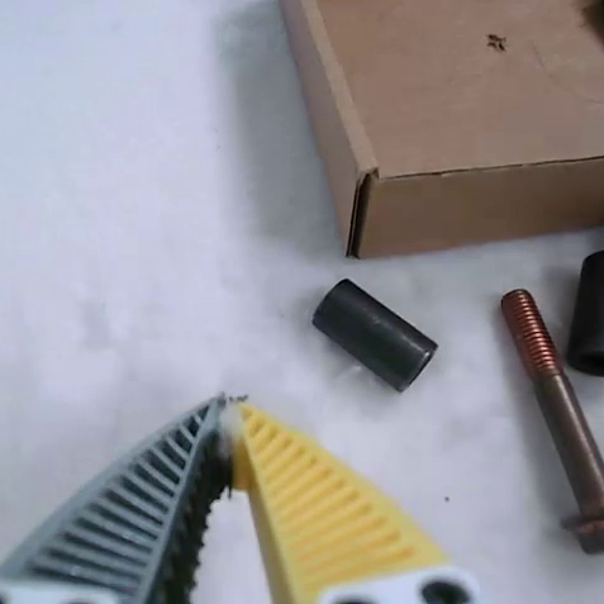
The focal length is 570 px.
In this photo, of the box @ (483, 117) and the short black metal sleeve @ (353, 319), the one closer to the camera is the short black metal sleeve.
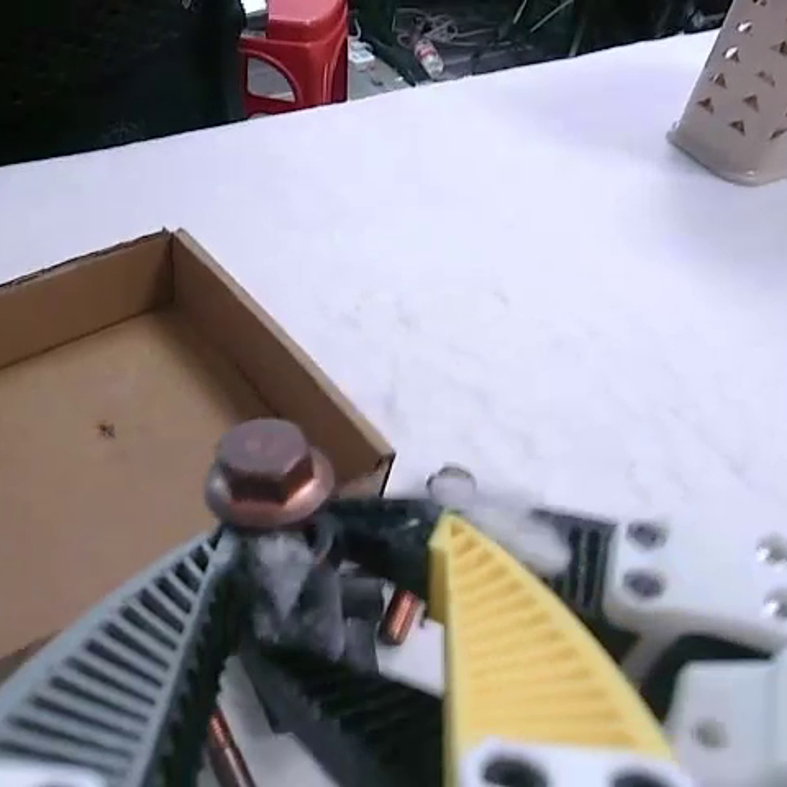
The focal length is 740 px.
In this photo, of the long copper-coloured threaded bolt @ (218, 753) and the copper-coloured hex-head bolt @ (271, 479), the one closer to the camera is the copper-coloured hex-head bolt.
